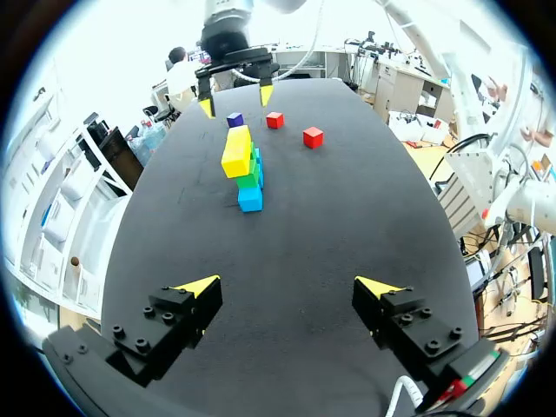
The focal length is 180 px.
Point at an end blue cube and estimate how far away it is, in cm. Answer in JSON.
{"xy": [249, 197], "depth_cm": 26.1}
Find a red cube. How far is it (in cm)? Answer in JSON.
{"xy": [314, 136], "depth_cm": 33.5}
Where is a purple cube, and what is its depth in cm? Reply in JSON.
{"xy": [234, 119], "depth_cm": 41.4}
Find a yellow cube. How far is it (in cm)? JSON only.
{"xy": [236, 155], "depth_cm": 22.7}
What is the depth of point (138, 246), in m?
0.261
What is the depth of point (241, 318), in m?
0.196
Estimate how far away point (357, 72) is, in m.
1.960
